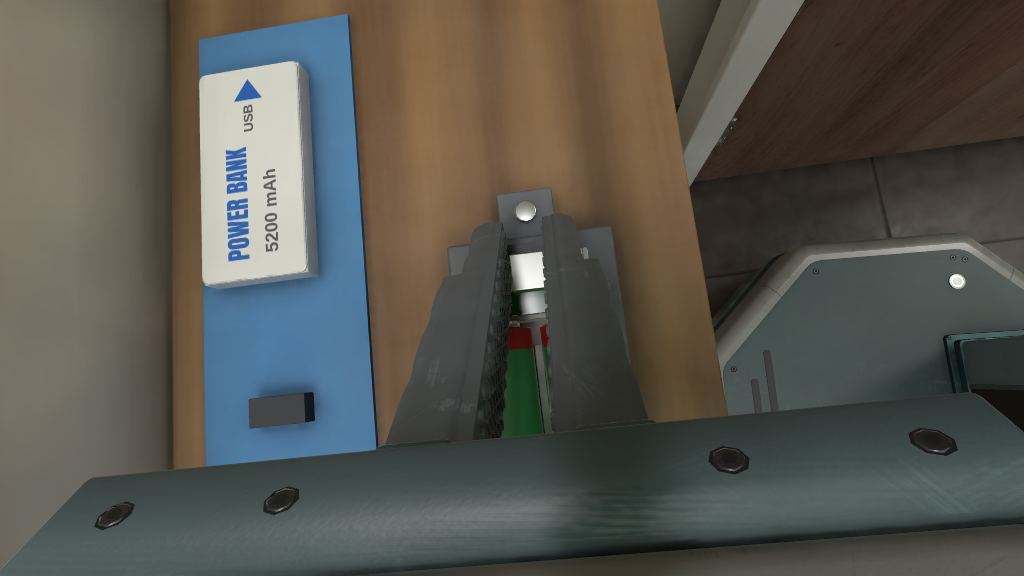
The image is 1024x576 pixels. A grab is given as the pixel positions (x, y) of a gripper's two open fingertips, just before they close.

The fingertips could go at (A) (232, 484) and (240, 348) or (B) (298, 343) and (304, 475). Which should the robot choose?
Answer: B

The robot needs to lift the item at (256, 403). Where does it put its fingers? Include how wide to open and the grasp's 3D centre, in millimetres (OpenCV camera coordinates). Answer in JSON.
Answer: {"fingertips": [[286, 367], [286, 452]], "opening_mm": 35, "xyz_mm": [-95, 51, 234]}

